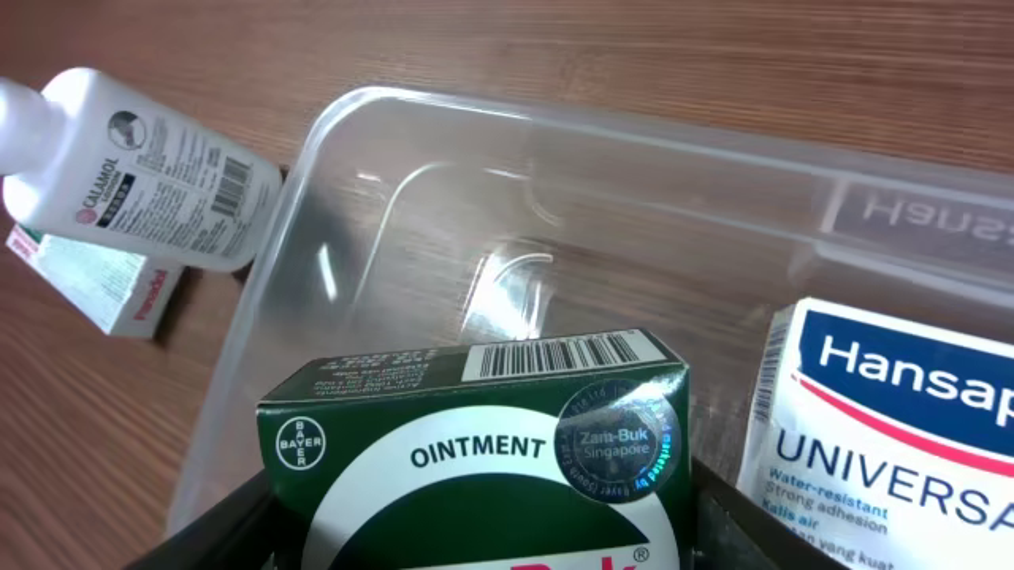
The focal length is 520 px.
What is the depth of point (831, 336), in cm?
13.0
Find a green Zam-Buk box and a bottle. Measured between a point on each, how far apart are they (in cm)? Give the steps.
Green Zam-Buk box: at (491, 456), depth ≈ 7.6 cm
Bottle: at (129, 181), depth ≈ 19.4 cm
Difference in the image plane ≈ 15.5 cm
Depth difference = 19.4 − 7.6 = 11.8 cm
Distance = √(difference in the image plane² + depth difference²) = √(15.5² + 11.8²) = 19.5 cm
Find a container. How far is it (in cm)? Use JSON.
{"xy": [487, 220], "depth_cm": 22.2}
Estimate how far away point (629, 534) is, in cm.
7.7
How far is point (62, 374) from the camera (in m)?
0.302
